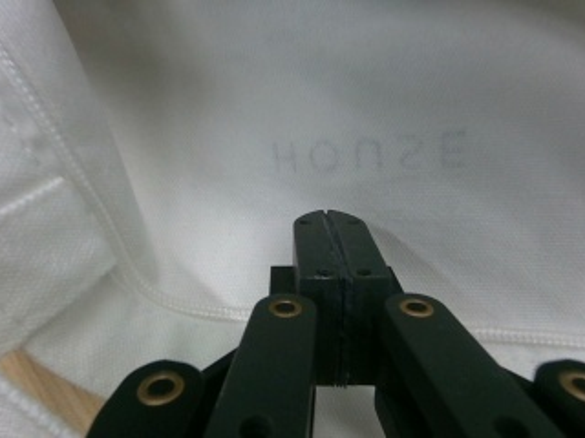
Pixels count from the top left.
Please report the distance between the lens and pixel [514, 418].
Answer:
4.7 centimeters, roughly.
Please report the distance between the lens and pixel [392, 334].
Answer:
6.6 centimeters, roughly.
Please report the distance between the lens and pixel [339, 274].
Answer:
7.8 centimeters, roughly.
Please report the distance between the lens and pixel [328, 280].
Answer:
7.7 centimeters, roughly.
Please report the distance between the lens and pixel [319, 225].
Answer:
10.4 centimeters, roughly.
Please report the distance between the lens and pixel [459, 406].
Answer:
5.1 centimeters, roughly.
